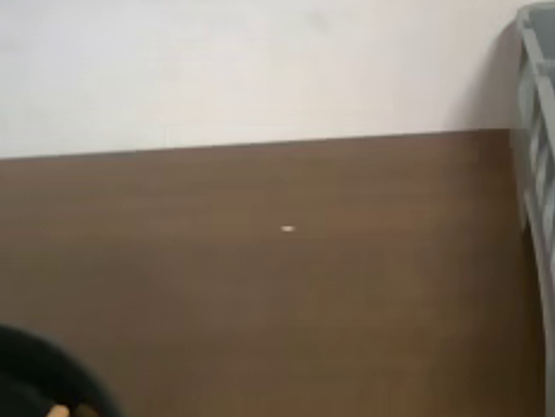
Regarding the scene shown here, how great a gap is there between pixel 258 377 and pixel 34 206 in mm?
289

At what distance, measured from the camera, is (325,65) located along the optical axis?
0.62 meters

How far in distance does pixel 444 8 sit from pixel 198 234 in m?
0.25

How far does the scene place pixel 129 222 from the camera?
567mm

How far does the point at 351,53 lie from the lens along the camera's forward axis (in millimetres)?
615

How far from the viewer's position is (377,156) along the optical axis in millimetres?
606

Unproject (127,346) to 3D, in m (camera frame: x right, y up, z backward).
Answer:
(-0.077, -0.074, -0.437)

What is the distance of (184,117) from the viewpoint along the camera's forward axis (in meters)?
0.67

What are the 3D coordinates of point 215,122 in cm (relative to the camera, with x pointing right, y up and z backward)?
(-4.8, 7.1, -66.2)

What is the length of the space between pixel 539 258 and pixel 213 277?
0.21m

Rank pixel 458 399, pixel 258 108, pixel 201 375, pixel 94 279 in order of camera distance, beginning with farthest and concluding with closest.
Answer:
pixel 258 108 → pixel 94 279 → pixel 201 375 → pixel 458 399

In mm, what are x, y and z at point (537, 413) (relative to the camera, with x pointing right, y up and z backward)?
(117, -94, -336)

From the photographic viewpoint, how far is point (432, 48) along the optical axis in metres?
0.60

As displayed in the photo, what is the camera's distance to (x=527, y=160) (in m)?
0.45

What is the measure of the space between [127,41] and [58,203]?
13.8 centimetres

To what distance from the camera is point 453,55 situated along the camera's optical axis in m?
0.60

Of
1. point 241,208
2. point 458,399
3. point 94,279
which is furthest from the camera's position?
point 241,208

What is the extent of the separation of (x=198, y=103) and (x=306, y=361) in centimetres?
31.3

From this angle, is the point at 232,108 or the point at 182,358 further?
the point at 232,108

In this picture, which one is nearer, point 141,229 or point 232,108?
point 141,229

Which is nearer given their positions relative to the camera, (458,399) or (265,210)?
(458,399)

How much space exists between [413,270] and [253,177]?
18.8 centimetres

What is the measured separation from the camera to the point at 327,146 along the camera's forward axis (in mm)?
637
